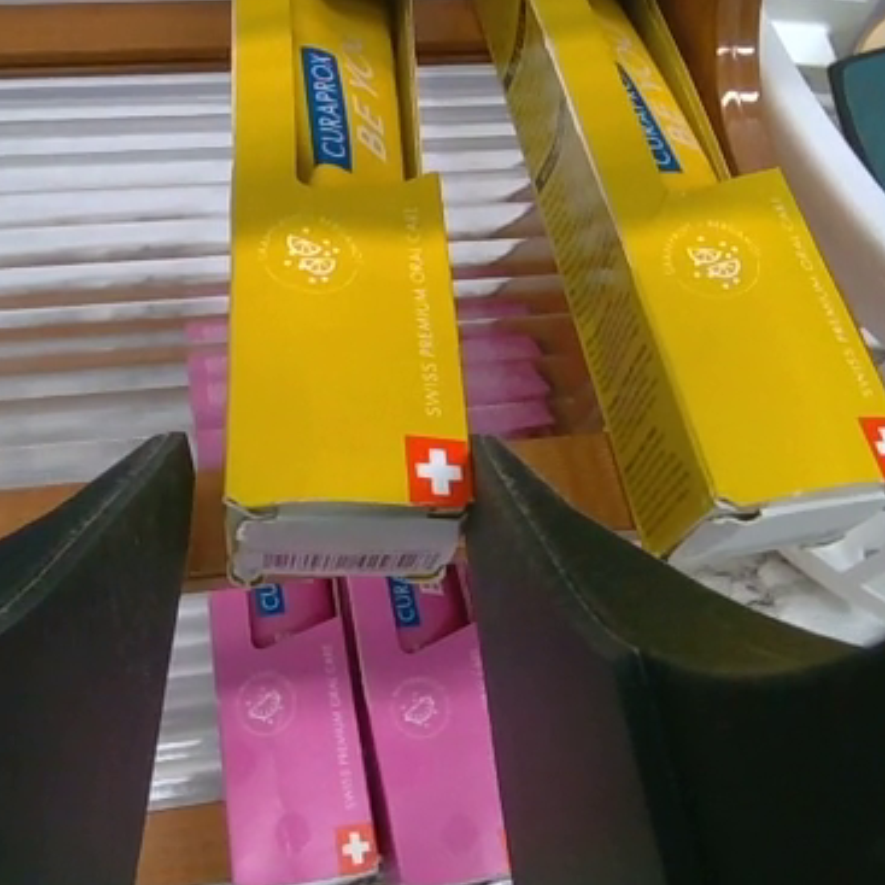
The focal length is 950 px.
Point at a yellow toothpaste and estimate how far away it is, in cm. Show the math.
Position in the image: (343, 49)
Edge pixels: (296, 75), (394, 70)
Span in the image = sqrt((394 - 296)^2 + (75 - 70)^2) = 98 px
Actual span: about 2.0 cm
Depth = focal length * actual span / span in the image = 950 * 2.0 / 98 = 19.4 cm
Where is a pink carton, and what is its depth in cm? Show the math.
Position in the image: (295, 780)
Edge pixels: (222, 750), (361, 733)
Span in the image = sqrt((361 - 222)^2 + (750 - 733)^2) = 140 px
Actual span: about 3.6 cm
Depth = focal length * actual span / span in the image = 950 * 3.6 / 140 = 24.4 cm
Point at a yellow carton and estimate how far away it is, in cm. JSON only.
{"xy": [755, 435], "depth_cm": 14.4}
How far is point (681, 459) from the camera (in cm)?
14.8
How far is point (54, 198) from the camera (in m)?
0.390
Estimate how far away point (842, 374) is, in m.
0.151
